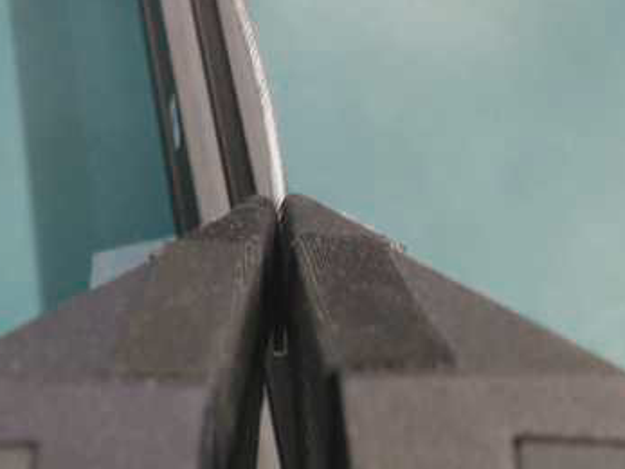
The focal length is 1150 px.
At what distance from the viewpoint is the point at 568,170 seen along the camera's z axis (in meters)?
0.305

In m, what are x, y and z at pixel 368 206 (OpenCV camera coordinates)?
(0.014, -0.007, 0.280)

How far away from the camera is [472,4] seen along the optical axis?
0.325 m

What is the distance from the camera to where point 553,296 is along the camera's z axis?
0.122 m

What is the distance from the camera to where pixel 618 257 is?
0.296 m

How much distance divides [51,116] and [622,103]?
0.158 m

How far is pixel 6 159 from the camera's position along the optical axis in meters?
0.258

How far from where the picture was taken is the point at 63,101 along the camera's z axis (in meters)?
0.270

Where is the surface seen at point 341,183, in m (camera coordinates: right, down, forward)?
(0.007, -0.013, 0.282)

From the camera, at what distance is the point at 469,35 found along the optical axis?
1.045 ft

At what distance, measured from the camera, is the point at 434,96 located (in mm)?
304

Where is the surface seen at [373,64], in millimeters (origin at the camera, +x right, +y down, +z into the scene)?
(16, -45, 304)

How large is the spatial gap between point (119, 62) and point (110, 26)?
11 millimetres

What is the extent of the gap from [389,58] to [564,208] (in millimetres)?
60

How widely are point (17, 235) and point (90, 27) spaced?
0.062 m

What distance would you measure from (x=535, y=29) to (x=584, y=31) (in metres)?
0.016

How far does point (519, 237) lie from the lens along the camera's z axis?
11.40 inches
